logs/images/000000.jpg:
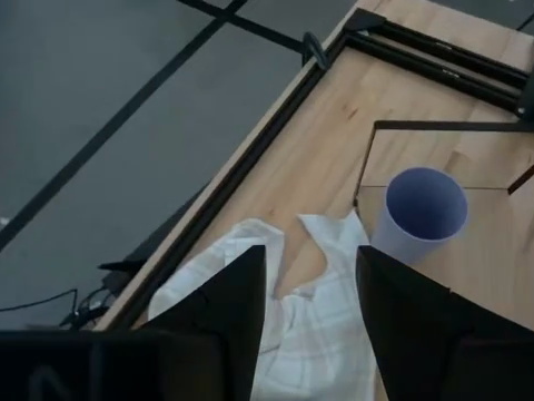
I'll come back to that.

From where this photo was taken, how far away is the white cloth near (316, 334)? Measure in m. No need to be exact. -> Approximately 0.39 m
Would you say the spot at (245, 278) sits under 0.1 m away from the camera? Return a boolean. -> True
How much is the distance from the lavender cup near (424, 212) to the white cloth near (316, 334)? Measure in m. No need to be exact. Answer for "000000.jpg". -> Approximately 0.17 m
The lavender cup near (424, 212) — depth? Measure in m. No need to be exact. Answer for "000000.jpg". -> Approximately 0.37 m
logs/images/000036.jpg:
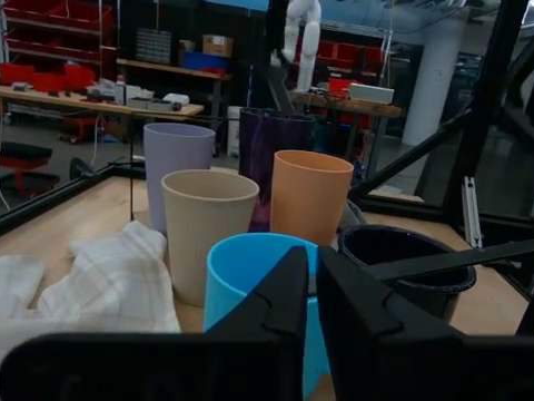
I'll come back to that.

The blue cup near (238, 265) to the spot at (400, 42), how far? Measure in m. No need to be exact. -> Approximately 5.28 m
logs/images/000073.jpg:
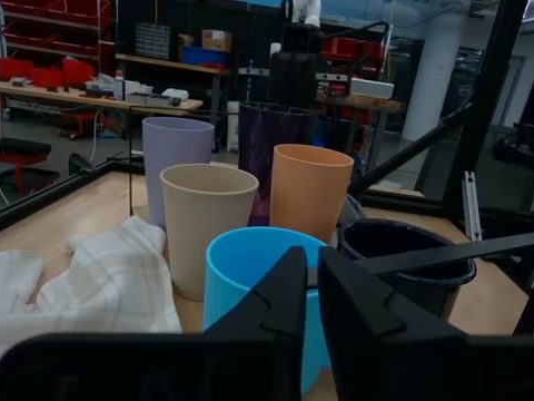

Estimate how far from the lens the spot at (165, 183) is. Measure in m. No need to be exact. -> Approximately 0.29 m
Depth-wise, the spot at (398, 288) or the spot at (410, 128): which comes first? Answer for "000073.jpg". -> The spot at (398, 288)
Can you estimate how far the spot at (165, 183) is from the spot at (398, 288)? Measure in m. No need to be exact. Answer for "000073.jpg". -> Approximately 0.19 m
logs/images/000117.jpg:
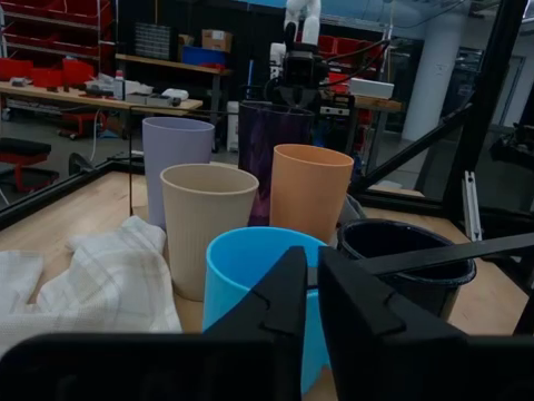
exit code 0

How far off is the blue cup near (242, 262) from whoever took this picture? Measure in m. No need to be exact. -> Approximately 0.26 m
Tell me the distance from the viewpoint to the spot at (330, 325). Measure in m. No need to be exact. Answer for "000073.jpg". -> Approximately 0.09 m
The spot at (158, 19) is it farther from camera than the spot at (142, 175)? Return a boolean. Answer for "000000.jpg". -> True
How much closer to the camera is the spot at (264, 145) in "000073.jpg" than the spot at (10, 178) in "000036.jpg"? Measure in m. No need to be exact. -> 2.52 m
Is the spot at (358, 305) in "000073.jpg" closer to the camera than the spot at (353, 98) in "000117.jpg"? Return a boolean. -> True
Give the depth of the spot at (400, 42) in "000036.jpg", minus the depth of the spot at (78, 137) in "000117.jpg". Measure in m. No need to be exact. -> 0.75 m
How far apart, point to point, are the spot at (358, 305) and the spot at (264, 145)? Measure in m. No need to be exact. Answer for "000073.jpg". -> Approximately 0.36 m
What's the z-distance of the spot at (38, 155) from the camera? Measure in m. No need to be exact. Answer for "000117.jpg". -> Approximately 2.70 m
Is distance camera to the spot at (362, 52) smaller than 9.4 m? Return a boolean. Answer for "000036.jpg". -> True
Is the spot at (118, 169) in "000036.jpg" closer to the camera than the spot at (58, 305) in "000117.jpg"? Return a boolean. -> False
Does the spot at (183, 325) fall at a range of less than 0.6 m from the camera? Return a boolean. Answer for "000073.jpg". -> True
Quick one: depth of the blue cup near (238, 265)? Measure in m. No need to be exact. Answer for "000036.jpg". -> Approximately 0.26 m
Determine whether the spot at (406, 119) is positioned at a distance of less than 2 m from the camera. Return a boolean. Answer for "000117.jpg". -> False
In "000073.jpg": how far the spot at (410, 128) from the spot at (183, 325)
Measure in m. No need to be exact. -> Approximately 5.27 m
